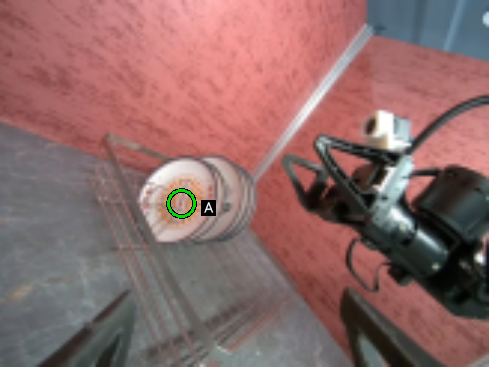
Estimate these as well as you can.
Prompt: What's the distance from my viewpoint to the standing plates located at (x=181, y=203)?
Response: 41.9 centimetres

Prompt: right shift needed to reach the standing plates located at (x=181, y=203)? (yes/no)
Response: No

